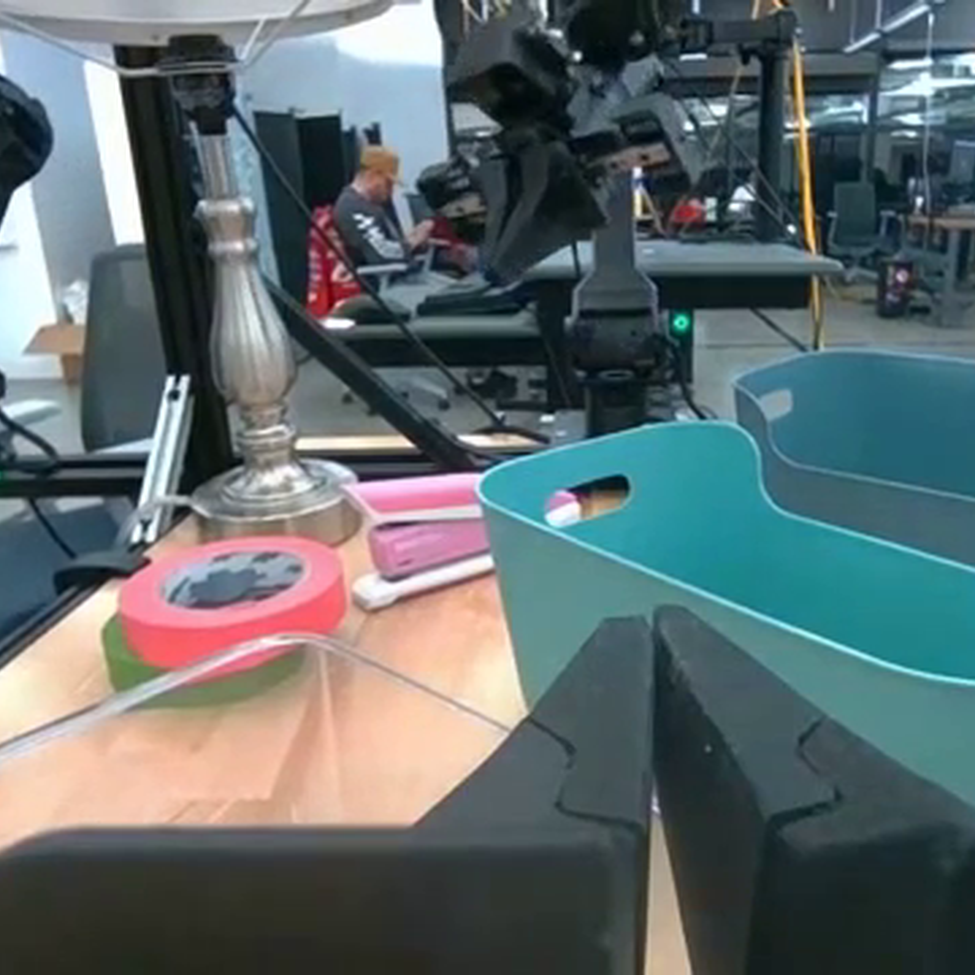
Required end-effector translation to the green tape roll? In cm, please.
left: 18.8 cm, down: 20.2 cm and forward: 29.7 cm
